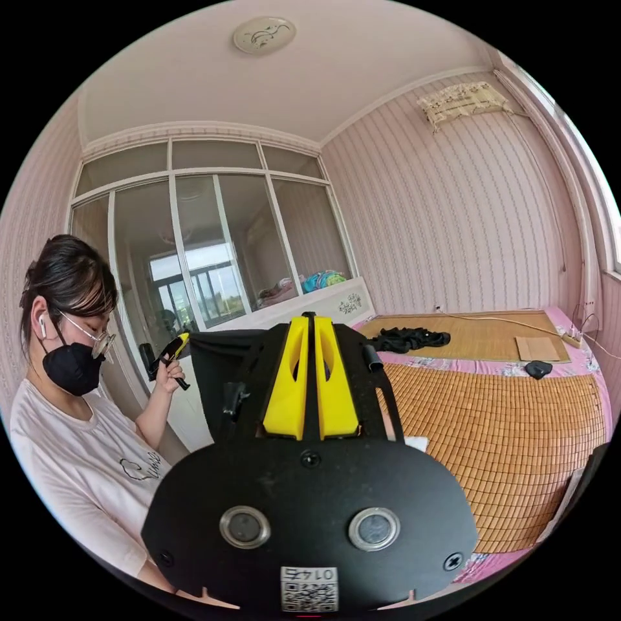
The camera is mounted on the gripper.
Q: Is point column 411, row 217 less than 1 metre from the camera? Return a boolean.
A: false
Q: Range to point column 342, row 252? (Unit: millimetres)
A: 2266 millimetres from the camera.
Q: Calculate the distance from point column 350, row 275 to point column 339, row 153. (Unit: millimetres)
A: About 1773 millimetres apart.
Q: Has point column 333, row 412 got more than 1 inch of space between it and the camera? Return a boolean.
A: true
